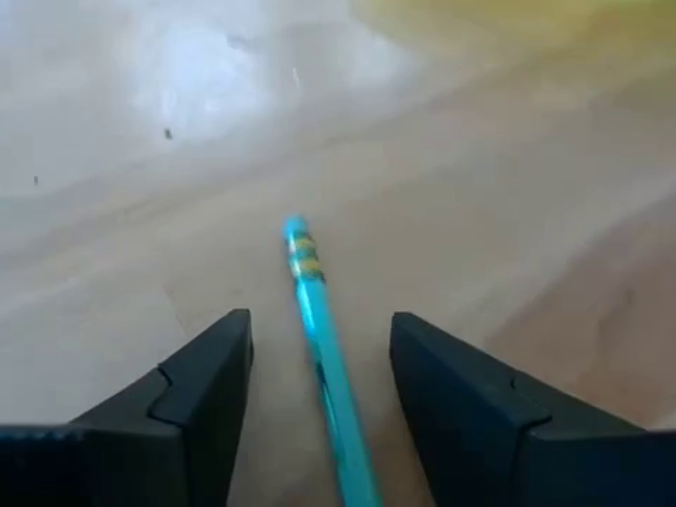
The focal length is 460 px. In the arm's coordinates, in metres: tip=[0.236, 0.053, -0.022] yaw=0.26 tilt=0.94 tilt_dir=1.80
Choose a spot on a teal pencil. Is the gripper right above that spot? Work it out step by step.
Teal pencil: at (310, 282)
Where the gripper would land: (326, 336)
Offset right in the picture: about -0.004 m
Offset up in the picture: about 0.007 m
Picture right, in the arm's axes = (cos(yaw), sin(yaw)) = (cos(0.26), sin(0.26)) = (0.966, 0.257)
Picture up, in the arm's axes = (-sin(yaw), cos(yaw)) = (-0.257, 0.966)
Move = offset right * picture right + offset up * picture up = -0.004 * (0.966, 0.257) + 0.007 * (-0.257, 0.966) = (-0.006, 0.006) m
New position = tip + move = (0.236, 0.053) + (-0.006, 0.006) = (0.230, 0.059) m
Distance to move = sqrt((-0.006)^2 + 0.006^2) = 0.008 m
Lined up (within 0.02 m)? 0.008 < 0.02, so yes
